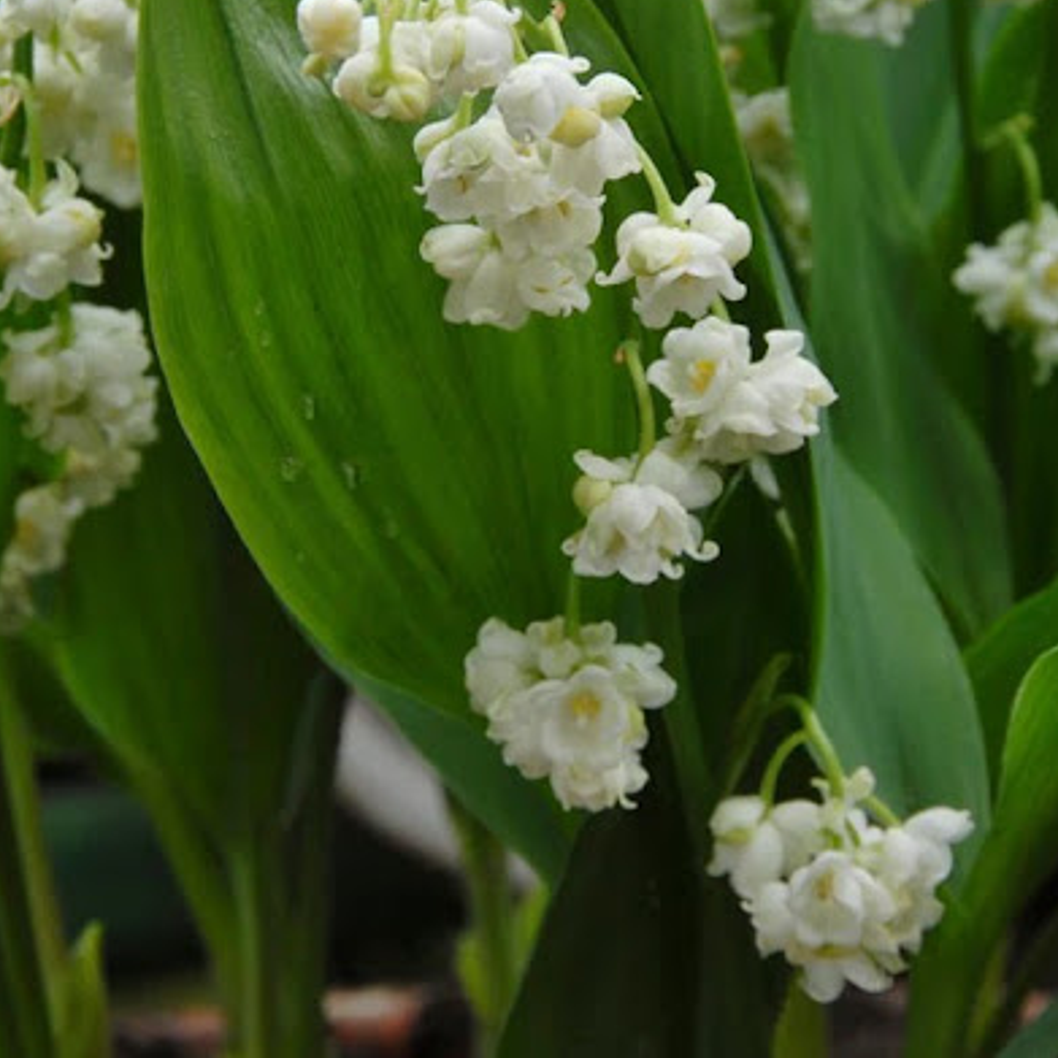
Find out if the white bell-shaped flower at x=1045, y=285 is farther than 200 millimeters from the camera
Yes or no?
yes
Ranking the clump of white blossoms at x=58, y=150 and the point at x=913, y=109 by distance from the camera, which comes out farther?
The point at x=913, y=109.
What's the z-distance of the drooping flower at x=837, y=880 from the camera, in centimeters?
Roughly 28.1 centimeters.
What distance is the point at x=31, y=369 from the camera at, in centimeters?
That's 30.6 centimeters.
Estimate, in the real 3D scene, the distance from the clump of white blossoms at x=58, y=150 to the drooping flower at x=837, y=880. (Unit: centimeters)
It's about 9.6 centimeters.
